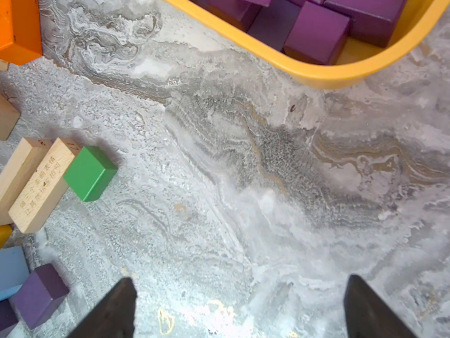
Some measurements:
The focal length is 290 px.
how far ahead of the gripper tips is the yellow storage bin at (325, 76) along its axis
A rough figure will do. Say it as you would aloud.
Seven centimetres

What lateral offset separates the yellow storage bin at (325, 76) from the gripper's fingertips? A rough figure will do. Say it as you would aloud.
Right: four centimetres

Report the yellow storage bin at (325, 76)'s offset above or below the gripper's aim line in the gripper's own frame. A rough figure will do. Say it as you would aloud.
Up: five centimetres

